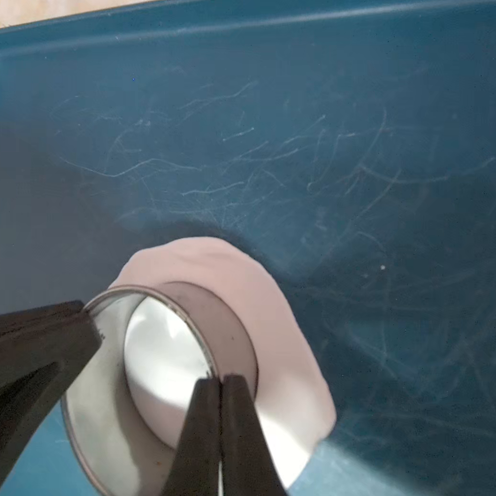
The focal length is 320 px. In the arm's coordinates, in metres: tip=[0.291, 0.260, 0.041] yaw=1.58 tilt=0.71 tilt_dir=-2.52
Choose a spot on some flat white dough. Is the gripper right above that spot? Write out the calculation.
Flat white dough: at (282, 335)
Going straight down, the gripper lands at: (242, 380)
Error right in the image ≈ 0.012 m
Error up in the image ≈ 0.014 m
Image right, in the arm's axes = (cos(yaw), sin(yaw)) = (cos(1.58), sin(1.58)) = (-0.009, 1.000)
Image up, in the arm's axes = (-sin(yaw), cos(yaw)) = (-1.000, -0.009)
Move = error right × image right + error up × image up = 0.012 × (-0.009, 1.000) + 0.014 × (-1.000, -0.009) = (-0.014, 0.012) m
Goal = tip + move = (0.291, 0.260) + (-0.014, 0.012) = (0.277, 0.272) m
Length of the move = √((-0.014)² + 0.012²) = 0.018 m
Lined up (within 0.02 m)? 0.018 < 0.02, so yes
